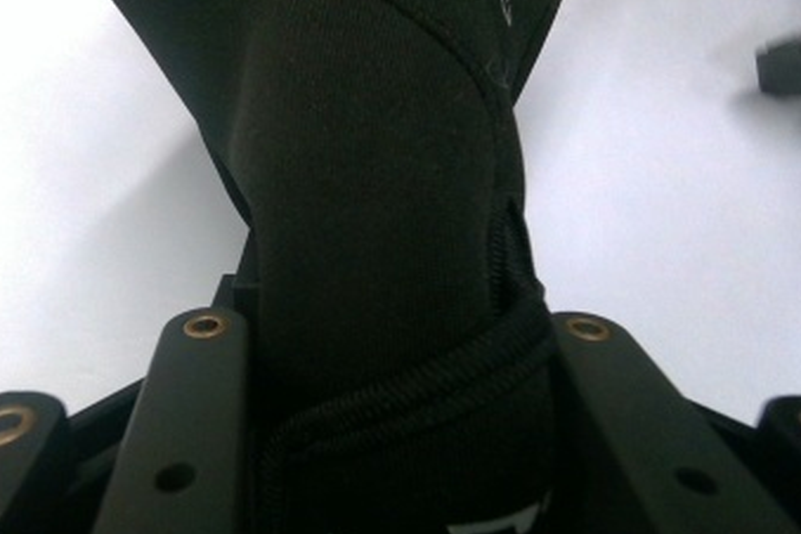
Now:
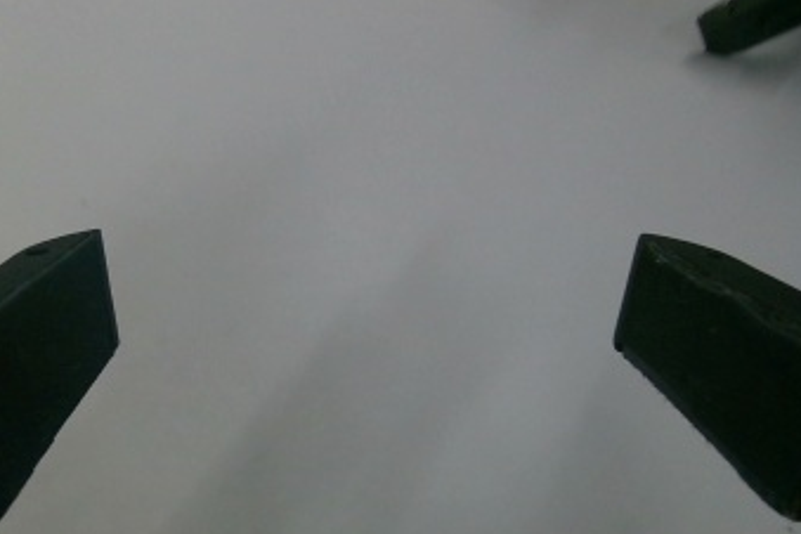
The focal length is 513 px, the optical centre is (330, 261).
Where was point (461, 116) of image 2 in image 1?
hidden
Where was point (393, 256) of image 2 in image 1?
hidden
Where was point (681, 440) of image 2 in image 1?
out of view
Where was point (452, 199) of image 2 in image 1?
hidden
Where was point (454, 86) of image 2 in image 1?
hidden
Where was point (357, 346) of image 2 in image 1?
hidden
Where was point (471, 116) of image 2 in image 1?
hidden
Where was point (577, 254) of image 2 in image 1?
hidden
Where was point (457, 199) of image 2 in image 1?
hidden
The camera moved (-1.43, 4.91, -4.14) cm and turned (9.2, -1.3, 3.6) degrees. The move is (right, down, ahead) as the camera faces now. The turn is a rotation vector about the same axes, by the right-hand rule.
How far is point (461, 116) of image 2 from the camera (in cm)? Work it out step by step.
Same point in image 1: hidden, so can't triangulate
Estimated depth ~ 21.3 cm
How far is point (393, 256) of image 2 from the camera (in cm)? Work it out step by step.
Same point in image 1: hidden, so can't triangulate
Estimated depth ~ 18.2 cm
